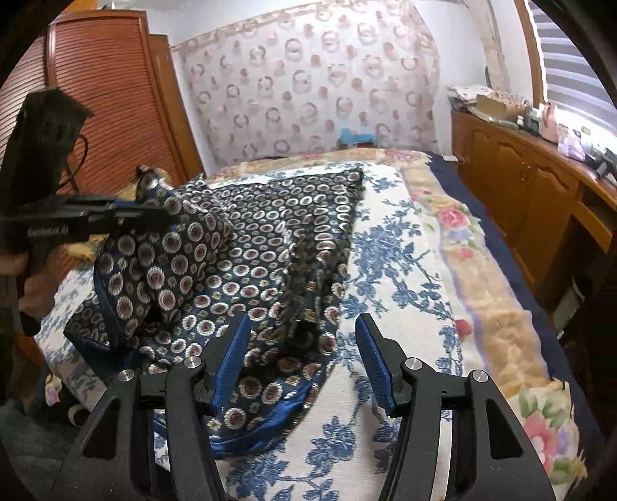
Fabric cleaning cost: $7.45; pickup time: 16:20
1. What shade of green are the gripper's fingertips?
They're blue, not green.
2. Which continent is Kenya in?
Africa.
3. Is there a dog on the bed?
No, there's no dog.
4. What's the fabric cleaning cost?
The fabric cleaning cost is $7.45.
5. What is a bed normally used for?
Sleeping or resting.
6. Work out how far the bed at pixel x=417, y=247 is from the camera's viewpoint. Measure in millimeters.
210 mm
